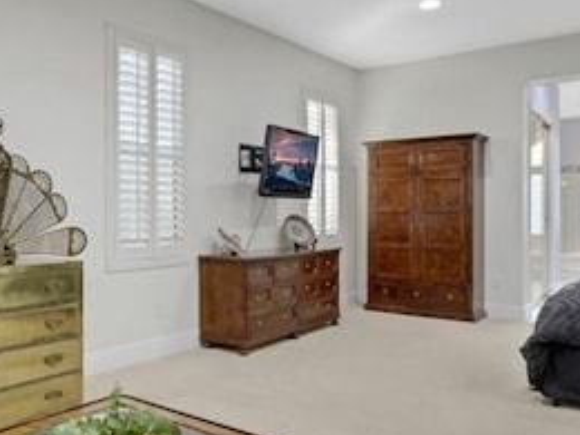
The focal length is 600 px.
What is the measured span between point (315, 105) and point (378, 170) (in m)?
1.05

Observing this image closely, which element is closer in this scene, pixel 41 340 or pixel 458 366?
pixel 41 340

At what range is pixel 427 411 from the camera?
3.66 metres

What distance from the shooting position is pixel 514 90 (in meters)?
6.85

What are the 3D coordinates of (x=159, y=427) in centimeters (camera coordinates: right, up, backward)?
(-41, -64, -180)

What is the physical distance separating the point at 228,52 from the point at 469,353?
3.21 meters

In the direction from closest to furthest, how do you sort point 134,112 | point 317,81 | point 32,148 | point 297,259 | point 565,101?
1. point 32,148
2. point 134,112
3. point 297,259
4. point 317,81
5. point 565,101

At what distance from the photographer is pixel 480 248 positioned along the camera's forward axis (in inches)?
272

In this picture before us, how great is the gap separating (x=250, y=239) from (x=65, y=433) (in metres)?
3.99

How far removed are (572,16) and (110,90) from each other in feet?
14.2

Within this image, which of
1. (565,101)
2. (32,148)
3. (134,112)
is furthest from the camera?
(565,101)

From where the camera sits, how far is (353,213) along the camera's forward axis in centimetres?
752

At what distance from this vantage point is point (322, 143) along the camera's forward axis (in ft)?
22.5

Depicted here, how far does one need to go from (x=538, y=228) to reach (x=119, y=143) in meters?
5.18

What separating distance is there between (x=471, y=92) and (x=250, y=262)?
143 inches

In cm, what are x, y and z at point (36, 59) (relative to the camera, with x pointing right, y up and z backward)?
(-161, 101, -355)

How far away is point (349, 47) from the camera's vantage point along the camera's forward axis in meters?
6.67

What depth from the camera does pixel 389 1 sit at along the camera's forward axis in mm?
5256

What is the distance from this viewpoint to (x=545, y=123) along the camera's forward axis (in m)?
8.04

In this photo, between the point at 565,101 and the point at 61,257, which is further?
the point at 565,101

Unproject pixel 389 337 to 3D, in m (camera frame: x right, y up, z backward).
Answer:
(0.82, -1.07, -5.64)

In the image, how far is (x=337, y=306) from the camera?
6.19 m
